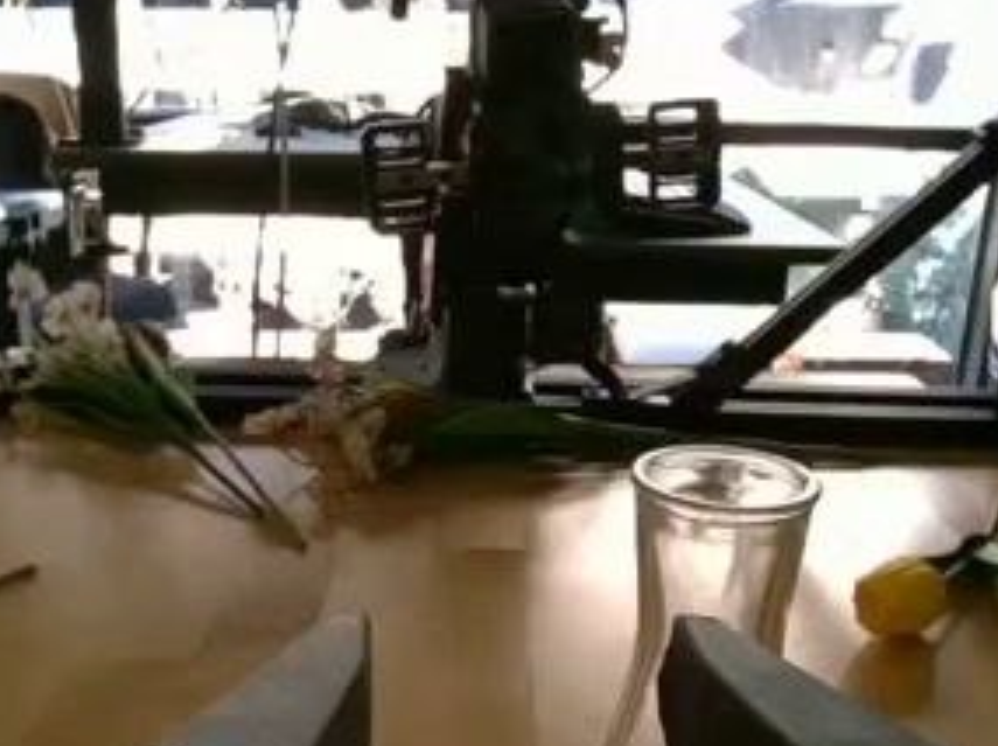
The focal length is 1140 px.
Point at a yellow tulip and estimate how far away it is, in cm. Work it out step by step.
Location: (898, 590)
Opposite edges: (856, 597), (947, 597)
Size in pixels = 947 - 856 = 91 px
Real size ≈ 4.0 cm
Distance from the camera = focal length · real size / size in pixels = 1140 · 4.0 / 91 = 50.1 cm
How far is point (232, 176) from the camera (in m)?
1.12
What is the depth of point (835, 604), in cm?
55.0
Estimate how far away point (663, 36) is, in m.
3.33
